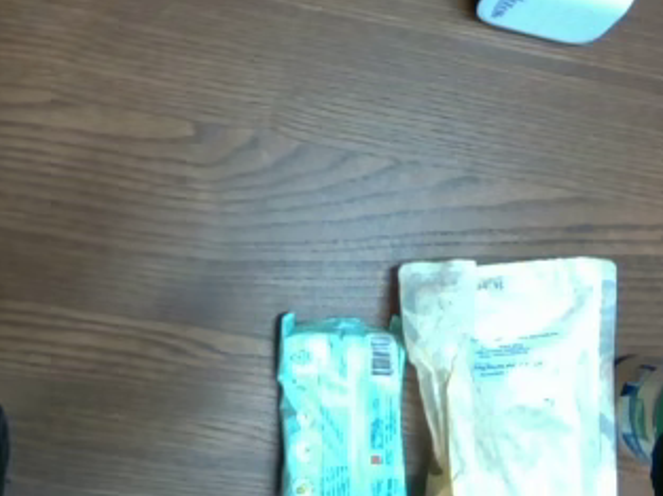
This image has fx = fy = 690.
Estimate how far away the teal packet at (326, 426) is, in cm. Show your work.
Actual span ≈ 6.7 cm
Edges: (282, 426), (399, 426)
Span in the image = 399 - 282 = 117 px
Depth = focal length * actual span / span in the image = 690 * 6.7 / 117 = 39.5 cm
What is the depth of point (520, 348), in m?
0.42
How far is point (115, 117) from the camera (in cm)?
42.3
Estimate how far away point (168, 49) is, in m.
0.43
